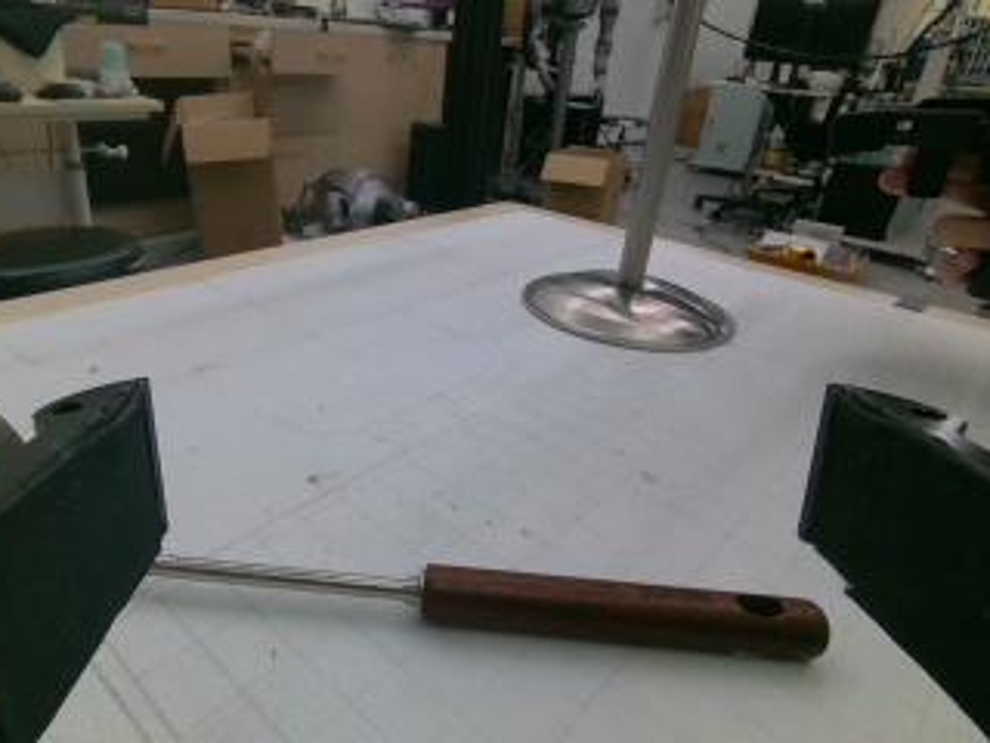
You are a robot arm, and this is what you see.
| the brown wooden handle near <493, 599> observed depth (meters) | 0.208 |
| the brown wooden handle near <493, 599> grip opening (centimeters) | 1.8 |
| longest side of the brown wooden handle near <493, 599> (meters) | 0.126 |
